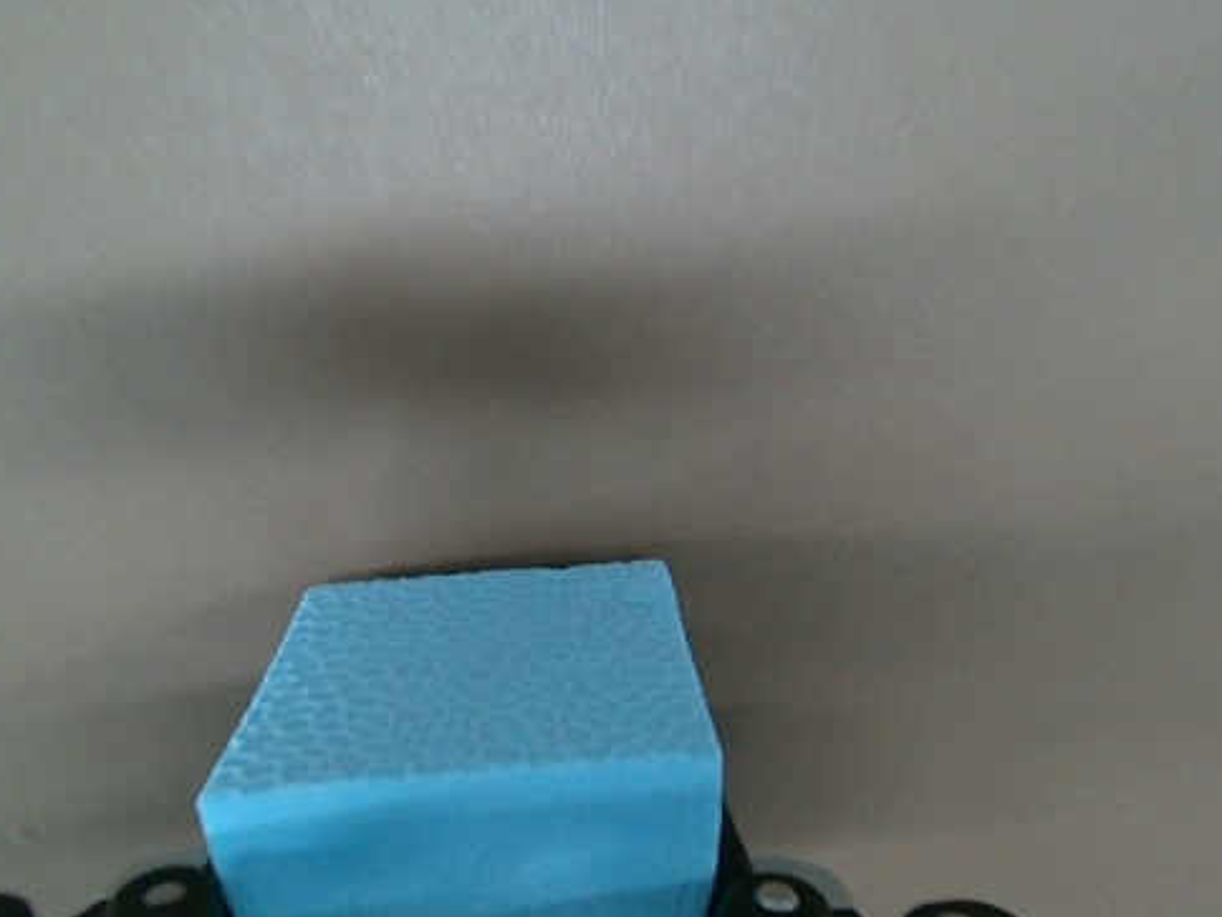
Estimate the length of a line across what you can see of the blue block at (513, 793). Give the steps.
True size: about 6.0 cm
Opposite edges: (200, 793), (720, 793)
Size in pixels = 720 - 200 = 520 px
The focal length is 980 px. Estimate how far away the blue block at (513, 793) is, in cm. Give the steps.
Distance = focal length * true size / size in pixels = 980 * 6.0 / 520 = 11.3 cm
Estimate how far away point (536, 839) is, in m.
0.115
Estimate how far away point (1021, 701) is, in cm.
18.7
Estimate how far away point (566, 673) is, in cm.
13.5
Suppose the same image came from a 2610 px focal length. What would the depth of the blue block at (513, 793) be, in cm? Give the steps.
Distance = focal length * true size / size in pixels = 2610 * 6.0 / 520 = 30.1 cm
